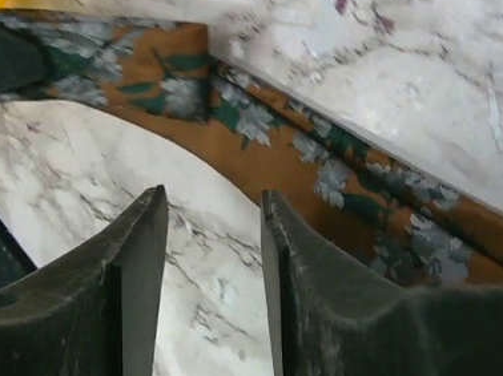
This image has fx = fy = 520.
Does the direction the gripper faces take it within 40 millimeters of the fabric at pixel (147, 72)? yep
What advance is still needed to bring the fingertips level with the fabric at pixel (147, 72)? (in millimetres) roughly 52 millimeters
